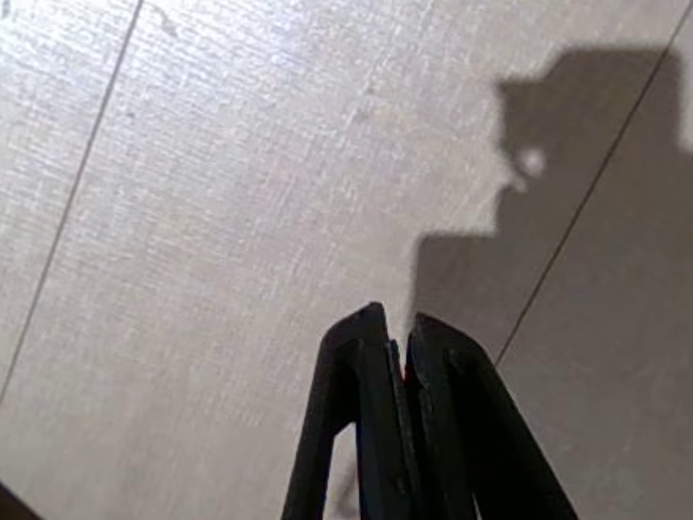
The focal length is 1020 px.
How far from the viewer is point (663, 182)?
0.44m

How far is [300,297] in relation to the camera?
44.8 cm

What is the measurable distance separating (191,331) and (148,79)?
4.30 inches

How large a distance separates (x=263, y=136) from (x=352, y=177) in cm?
4.0

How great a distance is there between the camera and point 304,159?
433 millimetres

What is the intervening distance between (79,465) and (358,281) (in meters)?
0.16

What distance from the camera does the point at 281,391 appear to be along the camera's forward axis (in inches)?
18.13

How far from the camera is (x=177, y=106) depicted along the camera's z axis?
0.43 m

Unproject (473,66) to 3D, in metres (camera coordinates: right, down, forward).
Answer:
(0.051, -0.077, 0.424)

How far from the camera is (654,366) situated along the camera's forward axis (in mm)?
461

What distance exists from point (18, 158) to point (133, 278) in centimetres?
6.9

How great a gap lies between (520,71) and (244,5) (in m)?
0.11

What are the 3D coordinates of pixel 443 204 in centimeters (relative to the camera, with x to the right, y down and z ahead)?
(4.1, -2.3, 43.9)

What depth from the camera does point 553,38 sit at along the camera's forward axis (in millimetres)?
421

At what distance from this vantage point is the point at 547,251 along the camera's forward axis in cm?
44.5

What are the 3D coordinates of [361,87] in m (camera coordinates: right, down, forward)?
(0.006, -0.069, 0.425)

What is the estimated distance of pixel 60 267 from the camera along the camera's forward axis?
0.44 m

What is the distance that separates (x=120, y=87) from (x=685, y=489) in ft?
1.03
